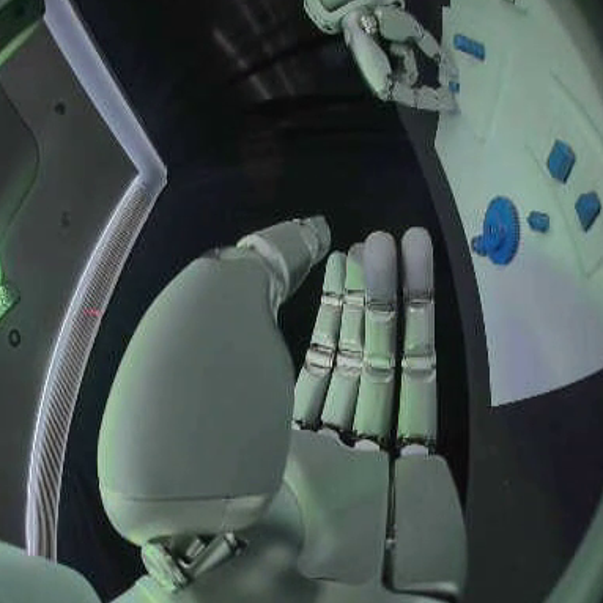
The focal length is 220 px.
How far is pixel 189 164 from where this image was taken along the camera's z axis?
127.3 centimetres

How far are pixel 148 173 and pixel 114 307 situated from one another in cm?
84.1

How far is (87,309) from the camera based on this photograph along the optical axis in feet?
2.818

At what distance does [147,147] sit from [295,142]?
3.891 feet

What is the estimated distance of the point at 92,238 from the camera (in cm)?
89.5

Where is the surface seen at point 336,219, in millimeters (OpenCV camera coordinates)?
(127, -235, 746)

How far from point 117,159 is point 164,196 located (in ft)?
1.430

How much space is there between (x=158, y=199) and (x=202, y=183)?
0.462m

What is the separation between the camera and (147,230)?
1142mm

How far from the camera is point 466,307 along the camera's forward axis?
0.279 meters

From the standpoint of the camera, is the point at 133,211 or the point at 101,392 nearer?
the point at 101,392

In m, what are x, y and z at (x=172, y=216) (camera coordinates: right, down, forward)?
(-0.764, -0.417, 1.090)

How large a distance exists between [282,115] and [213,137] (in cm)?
49.9

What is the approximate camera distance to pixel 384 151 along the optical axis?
797 millimetres

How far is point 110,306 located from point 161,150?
1.044 meters

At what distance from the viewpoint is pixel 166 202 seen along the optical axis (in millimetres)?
1186

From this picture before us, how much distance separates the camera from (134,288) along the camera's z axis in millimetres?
968

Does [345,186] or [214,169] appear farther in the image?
[214,169]

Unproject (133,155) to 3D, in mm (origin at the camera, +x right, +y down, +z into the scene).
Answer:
(-1194, -873, 1097)

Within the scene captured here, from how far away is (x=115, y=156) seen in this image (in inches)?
38.87
